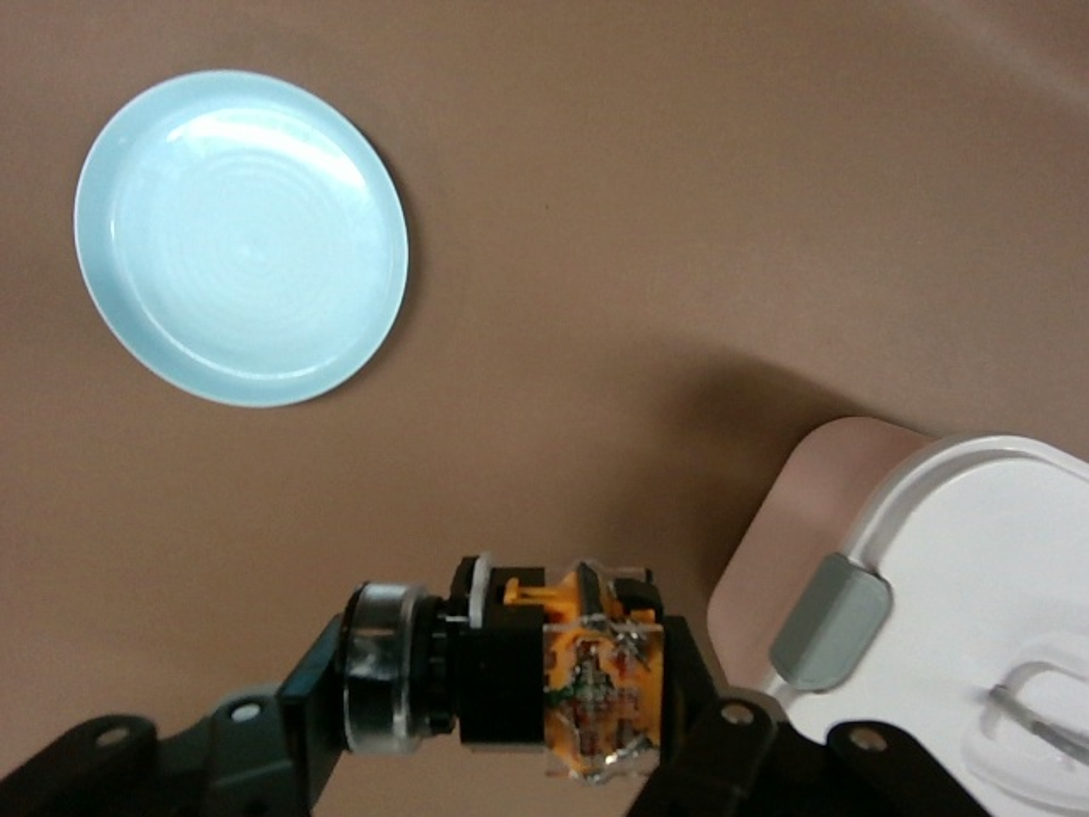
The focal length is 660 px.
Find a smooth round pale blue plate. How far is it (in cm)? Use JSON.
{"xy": [244, 235], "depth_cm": 38.5}
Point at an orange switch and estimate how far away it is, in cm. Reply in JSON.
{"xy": [562, 679], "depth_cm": 12.9}
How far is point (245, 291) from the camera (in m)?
0.393
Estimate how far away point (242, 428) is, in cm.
41.7
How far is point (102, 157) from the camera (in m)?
0.359
